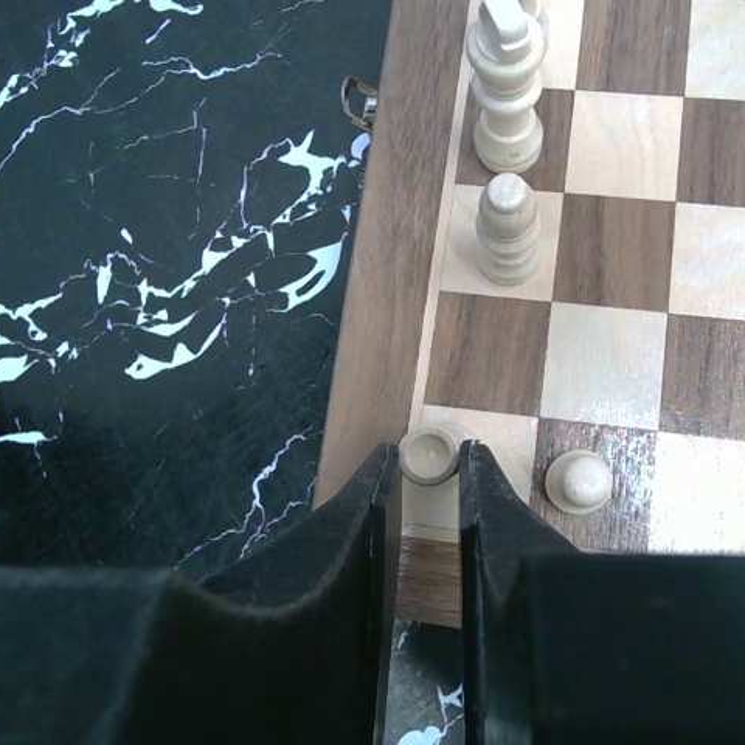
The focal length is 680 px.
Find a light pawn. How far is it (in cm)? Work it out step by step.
Position in the image: (579, 480)
Endpoints: (544, 482), (612, 482)
Apparent size = 612 - 544 = 68 px
True size ≈ 1.6 cm
Depth = focal length × true size / apparent size = 680 × 1.6 / 68 = 16.0 cm
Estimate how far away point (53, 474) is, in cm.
20.7
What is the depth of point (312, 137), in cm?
21.8
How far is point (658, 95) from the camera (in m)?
0.183
